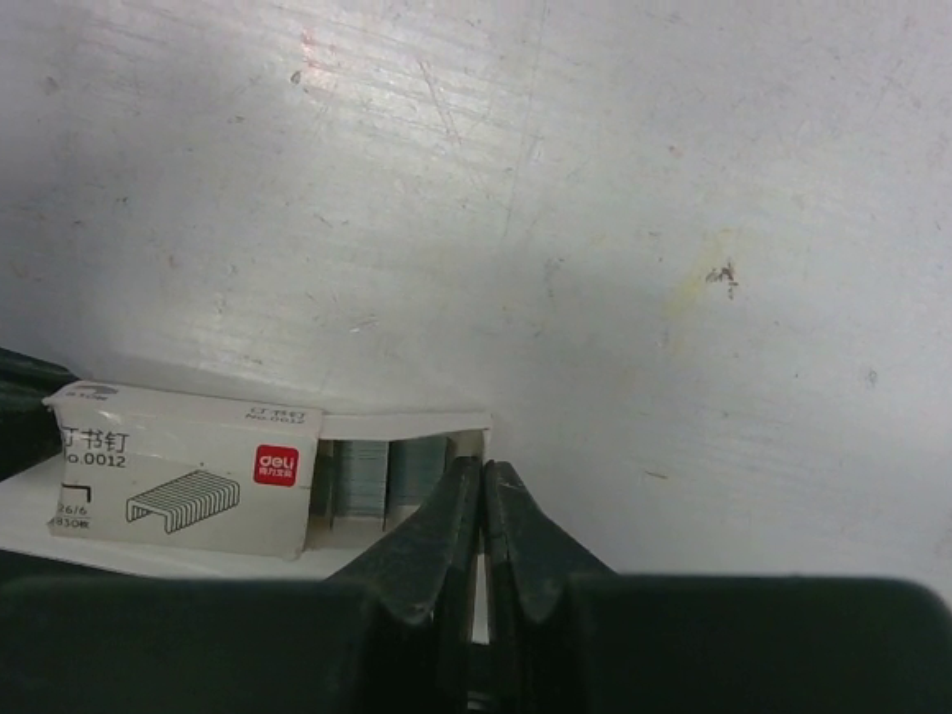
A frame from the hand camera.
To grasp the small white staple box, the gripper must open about 3 centimeters.
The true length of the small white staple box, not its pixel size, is 5 centimeters.
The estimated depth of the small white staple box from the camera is 13 centimeters.
